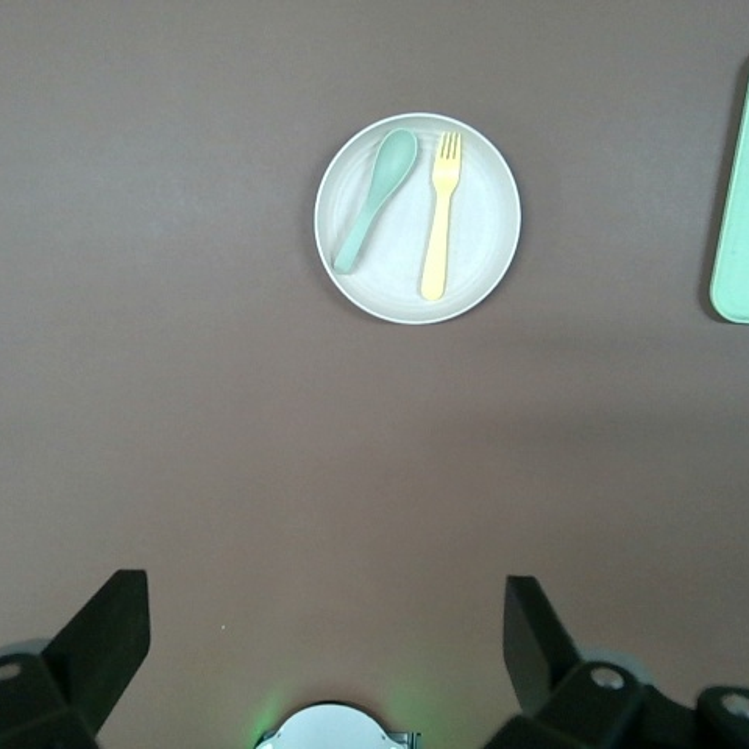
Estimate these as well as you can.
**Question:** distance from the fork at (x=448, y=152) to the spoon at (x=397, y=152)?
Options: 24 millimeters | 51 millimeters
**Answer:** 51 millimeters

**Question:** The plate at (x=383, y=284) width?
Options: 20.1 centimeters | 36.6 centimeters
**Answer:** 20.1 centimeters

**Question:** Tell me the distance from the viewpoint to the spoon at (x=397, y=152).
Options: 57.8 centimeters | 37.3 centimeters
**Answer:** 57.8 centimeters

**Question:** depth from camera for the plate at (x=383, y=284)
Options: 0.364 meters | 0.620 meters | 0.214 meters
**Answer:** 0.620 meters

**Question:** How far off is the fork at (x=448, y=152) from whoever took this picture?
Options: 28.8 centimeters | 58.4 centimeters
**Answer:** 58.4 centimeters

